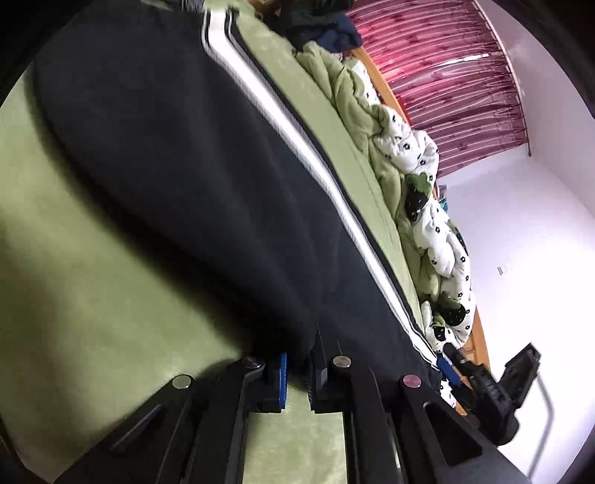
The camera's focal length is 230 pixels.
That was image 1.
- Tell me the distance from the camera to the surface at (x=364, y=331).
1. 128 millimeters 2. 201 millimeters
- 2
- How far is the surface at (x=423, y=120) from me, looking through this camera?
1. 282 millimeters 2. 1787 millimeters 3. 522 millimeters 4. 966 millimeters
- 2
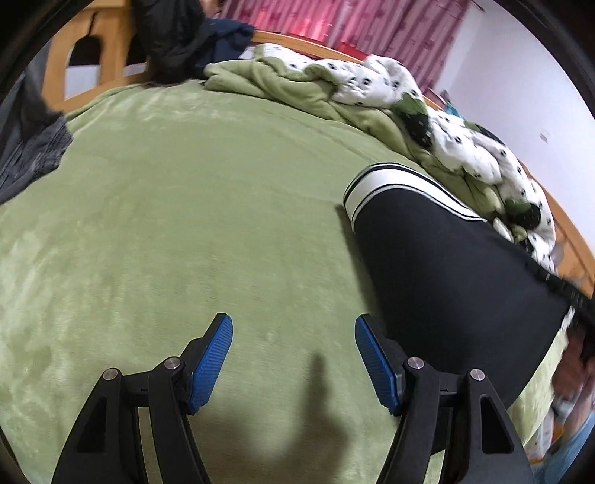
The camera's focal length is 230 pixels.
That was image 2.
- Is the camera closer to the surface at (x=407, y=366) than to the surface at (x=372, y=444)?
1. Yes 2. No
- 1
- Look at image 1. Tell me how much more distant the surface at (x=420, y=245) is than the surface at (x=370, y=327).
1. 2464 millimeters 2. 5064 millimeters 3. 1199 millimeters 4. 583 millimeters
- 4
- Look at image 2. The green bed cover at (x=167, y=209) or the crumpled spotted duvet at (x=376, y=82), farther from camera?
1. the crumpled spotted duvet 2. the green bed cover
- 1
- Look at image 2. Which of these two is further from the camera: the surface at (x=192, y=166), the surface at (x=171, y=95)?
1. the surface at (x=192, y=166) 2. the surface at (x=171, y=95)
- 2
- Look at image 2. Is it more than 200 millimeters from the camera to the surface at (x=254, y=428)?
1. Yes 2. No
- 2
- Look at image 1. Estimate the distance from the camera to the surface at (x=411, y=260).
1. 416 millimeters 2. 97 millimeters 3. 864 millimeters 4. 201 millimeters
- 3
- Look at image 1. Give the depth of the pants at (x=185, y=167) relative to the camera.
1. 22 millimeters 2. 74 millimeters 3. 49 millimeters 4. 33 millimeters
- 2
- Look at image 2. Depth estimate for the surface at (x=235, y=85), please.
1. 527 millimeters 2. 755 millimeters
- 1
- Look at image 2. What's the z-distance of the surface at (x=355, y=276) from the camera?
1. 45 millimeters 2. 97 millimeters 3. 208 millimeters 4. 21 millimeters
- 3
